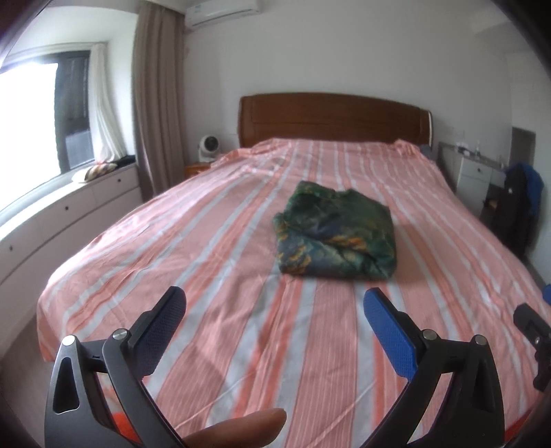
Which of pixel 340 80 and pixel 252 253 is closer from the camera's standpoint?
pixel 252 253

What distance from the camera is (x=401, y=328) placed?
0.229ft

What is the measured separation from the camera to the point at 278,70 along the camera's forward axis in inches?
59.82

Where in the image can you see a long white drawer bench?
(61, 220)

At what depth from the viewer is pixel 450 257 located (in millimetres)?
400

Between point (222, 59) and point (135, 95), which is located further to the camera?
point (222, 59)

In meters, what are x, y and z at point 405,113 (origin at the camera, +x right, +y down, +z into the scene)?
(1.102, -0.968, 1.339)

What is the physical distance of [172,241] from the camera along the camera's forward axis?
473mm

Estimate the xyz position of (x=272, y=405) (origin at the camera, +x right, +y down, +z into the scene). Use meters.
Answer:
(-0.001, 0.189, 0.172)

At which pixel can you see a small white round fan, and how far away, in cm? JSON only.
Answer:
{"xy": [208, 147], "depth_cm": 196.0}

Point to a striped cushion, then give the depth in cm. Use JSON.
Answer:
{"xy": [100, 169], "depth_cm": 125.9}

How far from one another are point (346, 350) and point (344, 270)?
0.141 meters

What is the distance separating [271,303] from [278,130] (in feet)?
5.447

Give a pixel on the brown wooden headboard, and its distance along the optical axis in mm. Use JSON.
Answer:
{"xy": [330, 119], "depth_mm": 1531}

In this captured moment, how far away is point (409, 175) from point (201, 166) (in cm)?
172.4

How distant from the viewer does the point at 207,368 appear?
210mm

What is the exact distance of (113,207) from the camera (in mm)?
1421

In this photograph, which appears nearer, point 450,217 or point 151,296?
point 151,296

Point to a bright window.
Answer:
[24, 107]

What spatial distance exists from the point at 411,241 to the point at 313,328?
0.388 meters

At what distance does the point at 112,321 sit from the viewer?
0.806 feet

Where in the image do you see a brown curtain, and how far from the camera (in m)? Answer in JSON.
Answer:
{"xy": [154, 102], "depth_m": 1.415}

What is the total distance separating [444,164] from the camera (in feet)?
4.429
